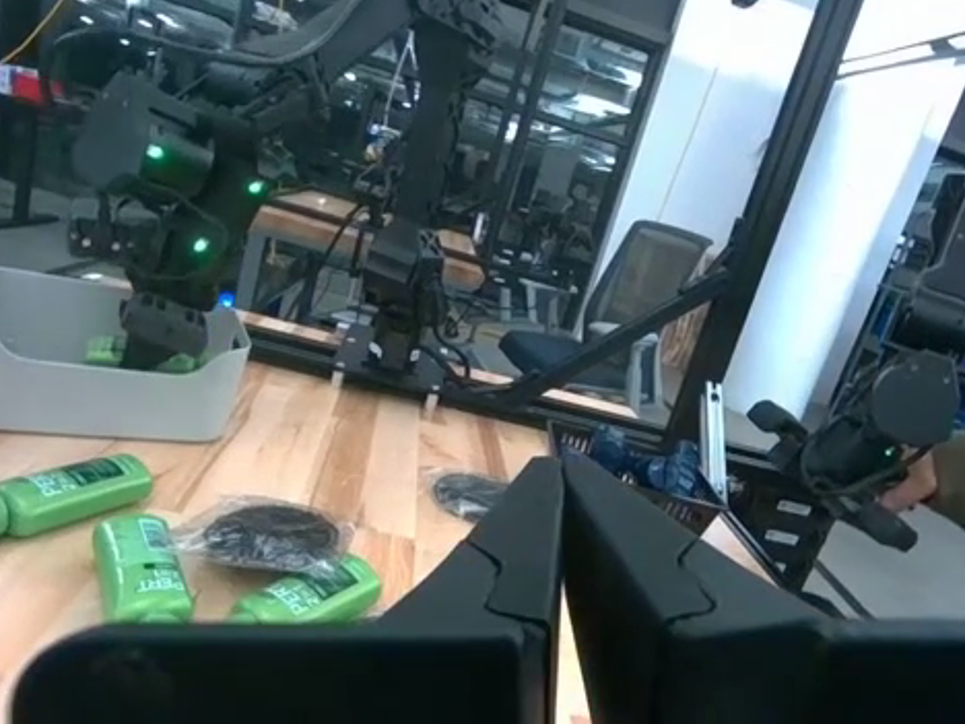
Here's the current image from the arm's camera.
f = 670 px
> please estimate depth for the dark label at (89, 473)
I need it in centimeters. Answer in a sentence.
By my estimate, the dark label at (89, 473) is 40.2cm from the camera.
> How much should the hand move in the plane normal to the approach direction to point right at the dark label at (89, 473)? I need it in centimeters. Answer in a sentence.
It's 26.2cm to the left and 14.7cm down in the gripper's frame.
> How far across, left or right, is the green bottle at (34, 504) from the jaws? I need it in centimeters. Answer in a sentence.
Taken left-right from the claw, the green bottle at (34, 504) is located 27.0cm to the left.
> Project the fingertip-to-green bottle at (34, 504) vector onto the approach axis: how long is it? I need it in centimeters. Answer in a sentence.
The axial distance from the jaws to the green bottle at (34, 504) is 21.9cm.
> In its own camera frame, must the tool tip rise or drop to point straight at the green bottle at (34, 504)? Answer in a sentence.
Pointing the TCP at the green bottle at (34, 504) means moving it in the image down.
